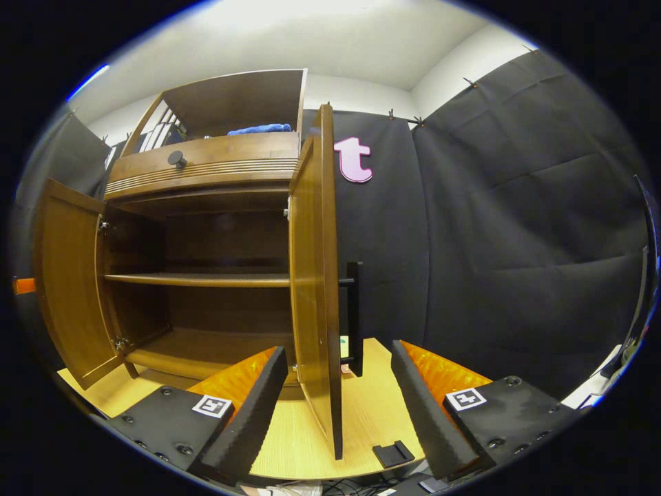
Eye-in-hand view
Give the range difference of pixel (246, 101) relative to pixel (237, 397). Use inches. A rough figure will do.
23 inches
How much more distant from the viewpoint is pixel (425, 305) than pixel (220, 339) (inches)? A rough figure will do.
16 inches
Please compare pixel (400, 122) and pixel (268, 97) and say which is nearer to the camera.
Pixel (268, 97)
